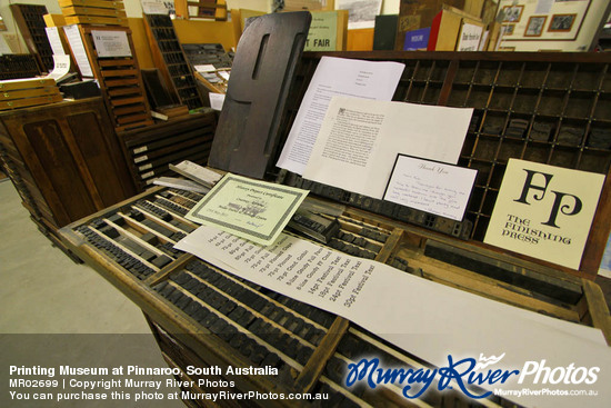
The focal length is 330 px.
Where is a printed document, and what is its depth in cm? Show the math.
Location: (381, 139)
Edge pixels: (308, 161), (470, 119)
Size in the image = √((470 − 308)² + (161 − 119)²) = 167 px
Real size ≈ 29.3 cm
Distance from the camera = focal length × real size ÷ size in the image = 330 × 29.3 ÷ 167 = 57.9 cm
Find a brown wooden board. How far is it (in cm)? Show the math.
Location: (258, 92)
Edge pixels: (236, 172), (282, 15)
Size in the image = √((282 − 236)² + (172 − 15)²) = 164 px
Real size ≈ 34.7 cm
Distance from the camera = focal length × real size ÷ size in the image = 330 × 34.7 ÷ 164 = 69.8 cm
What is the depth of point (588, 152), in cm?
47.5
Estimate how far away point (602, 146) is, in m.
0.464
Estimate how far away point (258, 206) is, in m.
0.570
